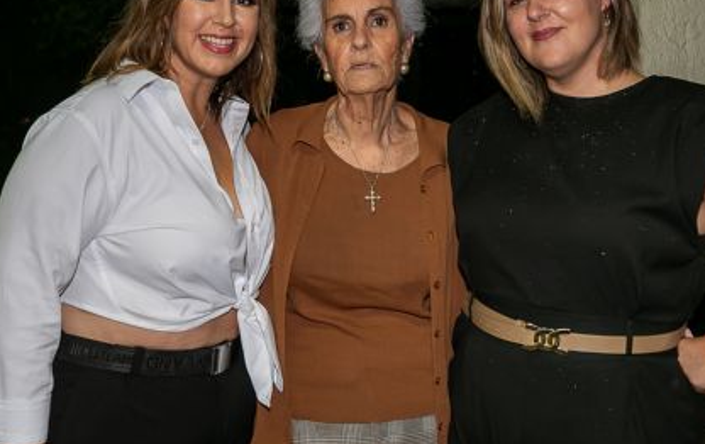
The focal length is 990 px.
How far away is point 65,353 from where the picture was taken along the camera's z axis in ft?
7.47

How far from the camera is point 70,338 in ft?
7.49

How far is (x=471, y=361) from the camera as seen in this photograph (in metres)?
2.44

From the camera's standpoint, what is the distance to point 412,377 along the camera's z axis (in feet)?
9.00

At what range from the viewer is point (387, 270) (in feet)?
8.88

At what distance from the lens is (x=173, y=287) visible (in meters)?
2.29

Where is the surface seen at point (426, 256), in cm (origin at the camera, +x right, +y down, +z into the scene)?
(20, 9, 272)

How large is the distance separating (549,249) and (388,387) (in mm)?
699

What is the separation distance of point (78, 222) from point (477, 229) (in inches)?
36.3

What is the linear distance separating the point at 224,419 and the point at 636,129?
1.19 metres

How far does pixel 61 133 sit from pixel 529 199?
1.07 meters

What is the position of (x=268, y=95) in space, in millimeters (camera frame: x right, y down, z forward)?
(-246, -370, 2895)

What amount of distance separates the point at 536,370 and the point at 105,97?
1.17m

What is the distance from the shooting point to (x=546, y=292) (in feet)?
7.46

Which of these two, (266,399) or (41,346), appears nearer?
(41,346)

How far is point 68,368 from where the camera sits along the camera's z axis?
7.46ft

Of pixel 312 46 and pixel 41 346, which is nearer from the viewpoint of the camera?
pixel 41 346

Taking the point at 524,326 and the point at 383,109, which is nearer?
the point at 524,326

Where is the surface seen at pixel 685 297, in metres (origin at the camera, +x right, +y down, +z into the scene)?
(0.75, 0.17, 2.24)

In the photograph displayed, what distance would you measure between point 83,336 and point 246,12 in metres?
0.90

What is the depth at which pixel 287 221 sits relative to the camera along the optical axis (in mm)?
2778
